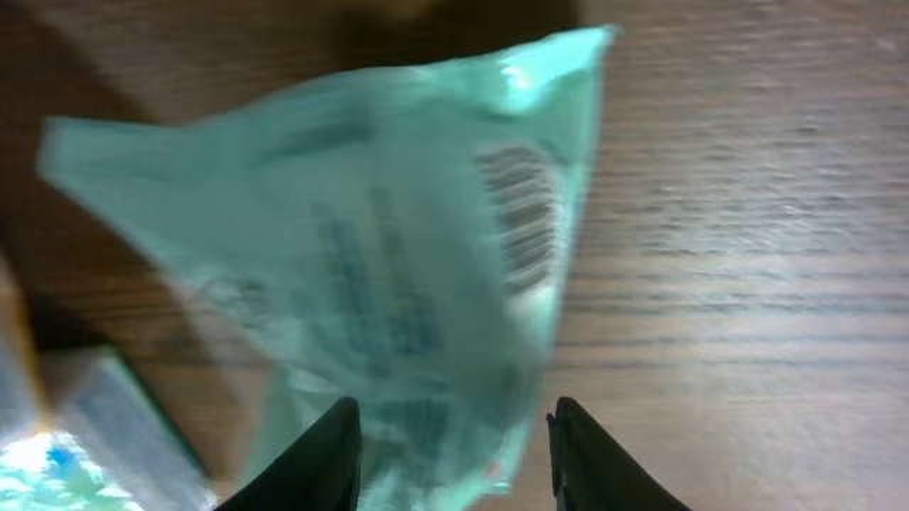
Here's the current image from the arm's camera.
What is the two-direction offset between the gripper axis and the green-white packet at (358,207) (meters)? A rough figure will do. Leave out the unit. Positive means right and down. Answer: (-0.02, -0.04)
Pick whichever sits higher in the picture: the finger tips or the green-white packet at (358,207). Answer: the green-white packet at (358,207)
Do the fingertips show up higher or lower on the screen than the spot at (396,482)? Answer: higher
